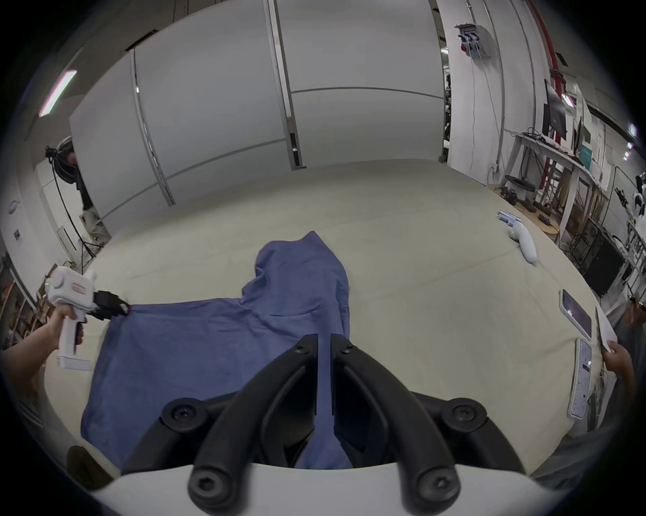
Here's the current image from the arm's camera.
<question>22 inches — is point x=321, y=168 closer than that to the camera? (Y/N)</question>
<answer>N.</answer>
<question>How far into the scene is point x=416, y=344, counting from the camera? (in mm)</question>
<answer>221</answer>
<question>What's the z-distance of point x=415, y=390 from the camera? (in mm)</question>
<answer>177</answer>
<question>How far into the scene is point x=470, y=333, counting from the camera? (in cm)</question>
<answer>21.4</answer>
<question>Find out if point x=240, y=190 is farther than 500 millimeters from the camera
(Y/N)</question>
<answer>Y.</answer>
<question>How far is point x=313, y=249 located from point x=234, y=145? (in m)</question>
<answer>1.123</answer>
